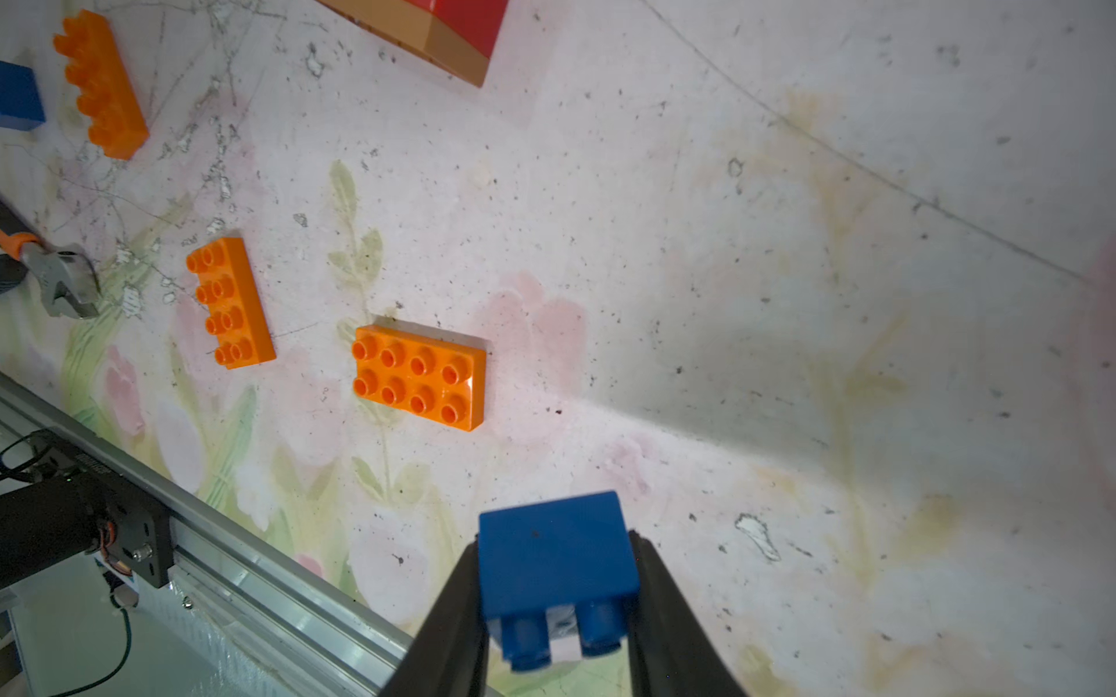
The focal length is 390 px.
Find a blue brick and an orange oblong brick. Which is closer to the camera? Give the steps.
Blue brick: at (555, 548), depth ~ 8.2 cm
Orange oblong brick: at (102, 90), depth ~ 21.4 cm
Comparison: 8.2 < 21.4
Answer: blue brick
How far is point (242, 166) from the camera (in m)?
0.201
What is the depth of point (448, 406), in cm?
16.0
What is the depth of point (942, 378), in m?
0.109
